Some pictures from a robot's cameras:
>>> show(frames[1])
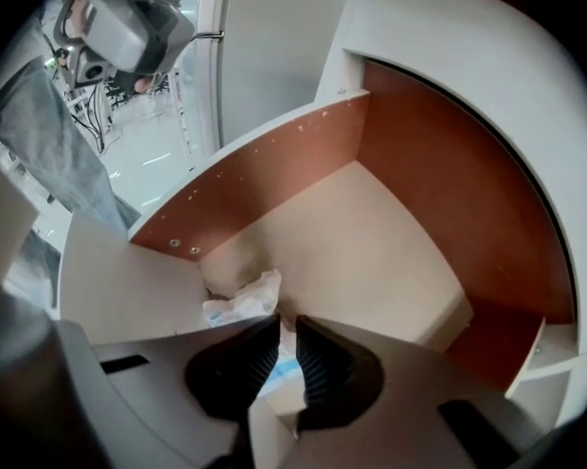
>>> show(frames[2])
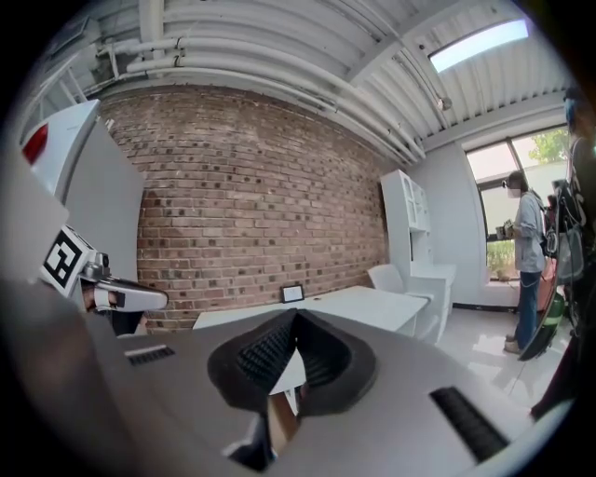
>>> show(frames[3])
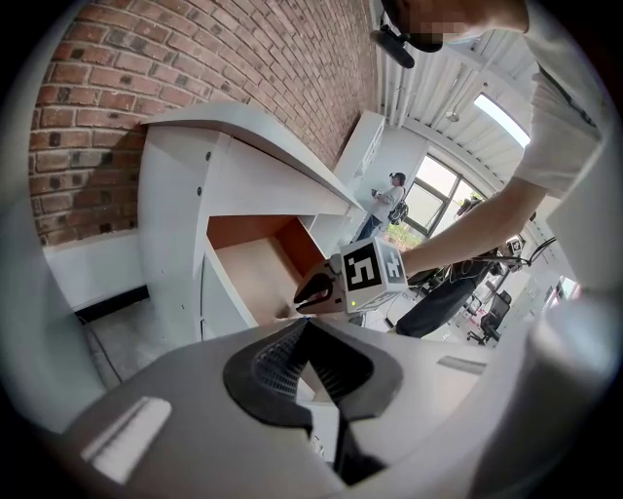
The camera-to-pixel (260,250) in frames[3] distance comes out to 37 cm.
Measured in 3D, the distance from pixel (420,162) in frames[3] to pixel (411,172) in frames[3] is 30 cm.
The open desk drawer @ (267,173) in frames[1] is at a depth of 14 cm.
